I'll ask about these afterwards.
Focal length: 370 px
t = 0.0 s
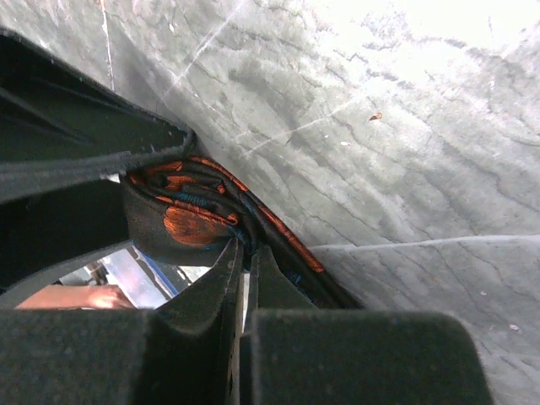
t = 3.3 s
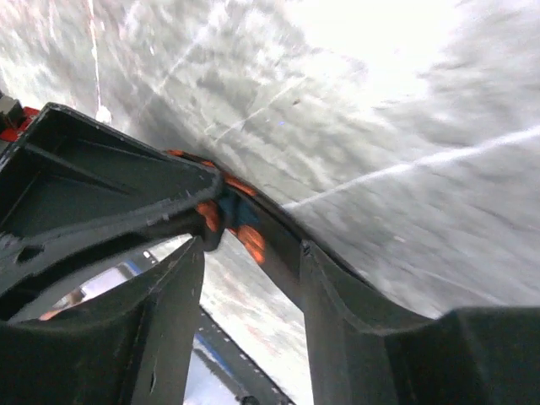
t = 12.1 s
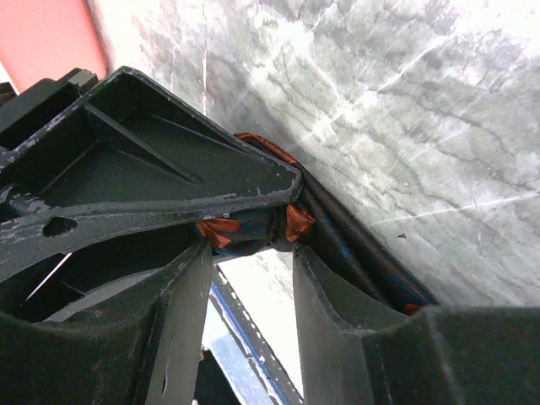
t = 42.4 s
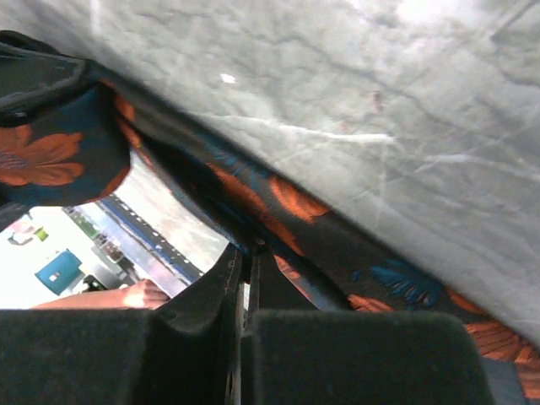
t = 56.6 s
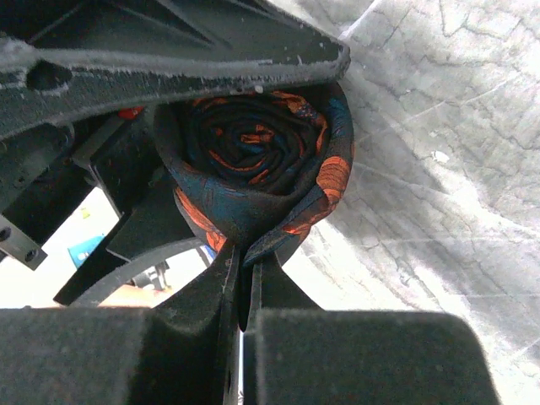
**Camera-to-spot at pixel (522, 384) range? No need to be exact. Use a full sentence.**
Along the camera's viewing axis, the spot at pixel (522, 384) is 12 cm out.

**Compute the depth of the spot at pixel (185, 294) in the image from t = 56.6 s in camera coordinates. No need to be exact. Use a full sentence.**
Measured from the camera, the spot at pixel (185, 294) in the image from t = 56.6 s is 9 cm away.

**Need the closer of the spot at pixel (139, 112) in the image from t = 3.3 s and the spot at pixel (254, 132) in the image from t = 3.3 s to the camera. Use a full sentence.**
The nearer to the camera, of the spot at pixel (139, 112) in the image from t = 3.3 s and the spot at pixel (254, 132) in the image from t = 3.3 s, is the spot at pixel (254, 132) in the image from t = 3.3 s.

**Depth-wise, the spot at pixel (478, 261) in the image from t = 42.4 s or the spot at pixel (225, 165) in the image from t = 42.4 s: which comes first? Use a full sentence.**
Looking at the spot at pixel (478, 261) in the image from t = 42.4 s and the spot at pixel (225, 165) in the image from t = 42.4 s, what sits nearer the lens is the spot at pixel (478, 261) in the image from t = 42.4 s.

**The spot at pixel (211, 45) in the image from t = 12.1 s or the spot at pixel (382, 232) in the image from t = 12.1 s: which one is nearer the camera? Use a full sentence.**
When the spot at pixel (211, 45) in the image from t = 12.1 s and the spot at pixel (382, 232) in the image from t = 12.1 s are compared by distance to the camera, the closer is the spot at pixel (382, 232) in the image from t = 12.1 s.

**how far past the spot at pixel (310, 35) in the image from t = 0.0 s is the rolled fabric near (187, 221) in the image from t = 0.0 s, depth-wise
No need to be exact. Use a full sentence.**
Seen from the camera, the rolled fabric near (187, 221) in the image from t = 0.0 s lies further off than the spot at pixel (310, 35) in the image from t = 0.0 s by about 5 cm.

